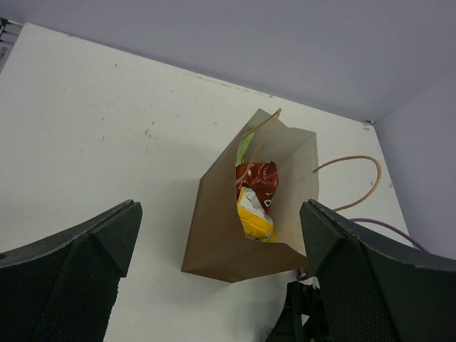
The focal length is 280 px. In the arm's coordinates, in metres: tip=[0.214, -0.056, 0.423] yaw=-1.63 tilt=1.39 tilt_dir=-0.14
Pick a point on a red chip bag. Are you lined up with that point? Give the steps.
Red chip bag: at (258, 182)
Going straight down, the gripper lands at: (130, 300)
Gap right in the image ≈ 0.146 m
Gap up in the image ≈ 0.158 m
Image right, in the arm's axes = (cos(yaw), sin(yaw)) = (cos(-1.63), sin(-1.63)) = (-0.059, -0.998)
Image up, in the arm's axes = (-sin(yaw), cos(yaw)) = (0.998, -0.059)
Move = gap right × image right + gap up × image up = 0.146 × (-0.059, -0.998) + 0.158 × (0.998, -0.059) = (0.149, -0.155) m
New position = tip + move = (0.214, -0.056) + (0.149, -0.155) = (0.363, -0.211) m
Distance to move = √(0.149² + (-0.155)²) = 0.215 m
Lined up (within 0.02 m)? 0.215 ≥ 0.02, so no
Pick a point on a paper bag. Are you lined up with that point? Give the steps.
Paper bag: at (225, 235)
Going straight down, the gripper lands at: (130, 300)
Gap right in the image ≈ 0.086 m
Gap up in the image ≈ 0.061 m
Image right, in the arm's axes = (cos(yaw), sin(yaw)) = (cos(-1.63), sin(-1.63)) = (-0.059, -0.998)
Image up, in the arm's axes = (-sin(yaw), cos(yaw)) = (0.998, -0.059)
Move = gap right × image right + gap up × image up = 0.086 × (-0.059, -0.998) + 0.061 × (0.998, -0.059) = (0.056, -0.089) m
New position = tip + move = (0.214, -0.056) + (0.056, -0.089) = (0.270, -0.145) m
Distance to move = √(0.056² + (-0.089)²) = 0.105 m
Lined up (within 0.02 m)? 0.105 ≥ 0.02, so no
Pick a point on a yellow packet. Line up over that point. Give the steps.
Yellow packet: at (254, 220)
Going straight down, the gripper lands at: (130, 300)
Gap right in the image ≈ 0.145 m
Gap up in the image ≈ 0.100 m
Image right, in the arm's axes = (cos(yaw), sin(yaw)) = (cos(-1.63), sin(-1.63)) = (-0.059, -0.998)
Image up, in the arm's axes = (-sin(yaw), cos(yaw)) = (0.998, -0.059)
Move = gap right × image right + gap up × image up = 0.145 × (-0.059, -0.998) + 0.100 × (0.998, -0.059) = (0.091, -0.151) m
New position = tip + move = (0.214, -0.056) + (0.091, -0.151) = (0.305, -0.207) m
Distance to move = √(0.091² + (-0.151)²) = 0.176 m
Already lined up (within 0.02 m)? 0.176 ≥ 0.02, so no
